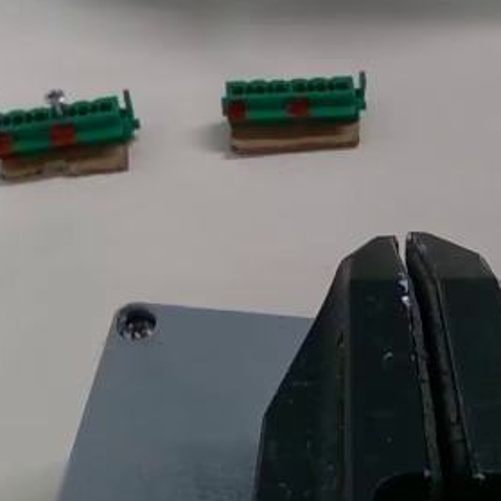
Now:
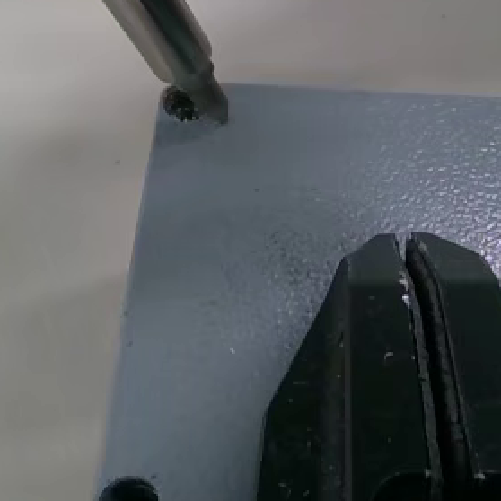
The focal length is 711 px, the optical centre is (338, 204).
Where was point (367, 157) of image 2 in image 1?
hidden
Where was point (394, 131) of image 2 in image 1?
hidden
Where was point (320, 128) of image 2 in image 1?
[246, 350]
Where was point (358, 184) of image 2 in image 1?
hidden
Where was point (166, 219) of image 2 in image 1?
[104, 429]
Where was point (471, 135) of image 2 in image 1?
hidden
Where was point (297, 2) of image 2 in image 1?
[277, 199]
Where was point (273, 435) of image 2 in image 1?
on the gripper
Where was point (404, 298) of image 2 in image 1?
on the gripper
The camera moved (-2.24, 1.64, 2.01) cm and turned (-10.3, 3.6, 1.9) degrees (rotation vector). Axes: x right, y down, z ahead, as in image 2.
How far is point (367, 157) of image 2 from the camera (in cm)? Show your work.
In image 1: hidden, so can't triangulate
Depth by eye ≈ 11.3 cm
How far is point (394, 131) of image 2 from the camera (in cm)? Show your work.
In image 1: hidden, so can't triangulate
Depth by eye ≈ 11.6 cm
